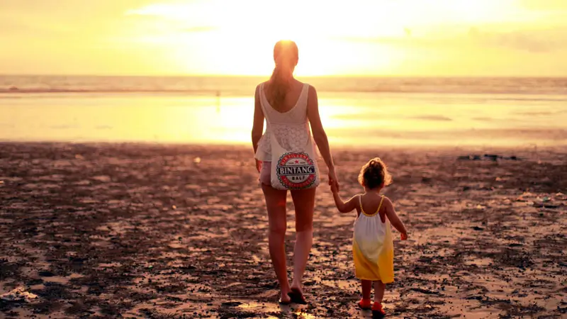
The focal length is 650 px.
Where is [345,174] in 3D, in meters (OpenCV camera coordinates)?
(1.26, 0.30, 13.17)

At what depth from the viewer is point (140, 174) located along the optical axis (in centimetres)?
1287

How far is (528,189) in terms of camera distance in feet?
36.8

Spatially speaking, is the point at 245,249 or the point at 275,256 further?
the point at 245,249

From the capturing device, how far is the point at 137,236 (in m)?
7.81

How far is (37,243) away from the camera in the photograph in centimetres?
734

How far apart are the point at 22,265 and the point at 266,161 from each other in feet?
9.61

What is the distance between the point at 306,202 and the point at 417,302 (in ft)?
4.13

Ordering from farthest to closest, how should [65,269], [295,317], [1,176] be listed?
[1,176]
[65,269]
[295,317]

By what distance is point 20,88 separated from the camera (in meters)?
69.3

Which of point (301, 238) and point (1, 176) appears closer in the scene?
point (301, 238)

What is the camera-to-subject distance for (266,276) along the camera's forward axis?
625 cm

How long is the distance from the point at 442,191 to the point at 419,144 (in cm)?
809

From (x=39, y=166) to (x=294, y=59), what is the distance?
33.6 ft

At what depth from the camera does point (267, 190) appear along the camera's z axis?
5.25 meters

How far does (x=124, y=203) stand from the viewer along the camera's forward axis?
392 inches

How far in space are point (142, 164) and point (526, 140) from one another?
1223 centimetres

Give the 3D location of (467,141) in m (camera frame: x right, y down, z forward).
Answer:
(5.68, -0.56, 20.00)

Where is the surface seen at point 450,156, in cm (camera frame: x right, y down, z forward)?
(412, -8, 1602)

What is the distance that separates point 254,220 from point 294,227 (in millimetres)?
630

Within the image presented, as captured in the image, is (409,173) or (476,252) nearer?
(476,252)

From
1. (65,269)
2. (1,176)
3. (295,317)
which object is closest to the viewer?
(295,317)

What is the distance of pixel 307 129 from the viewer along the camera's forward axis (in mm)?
5203
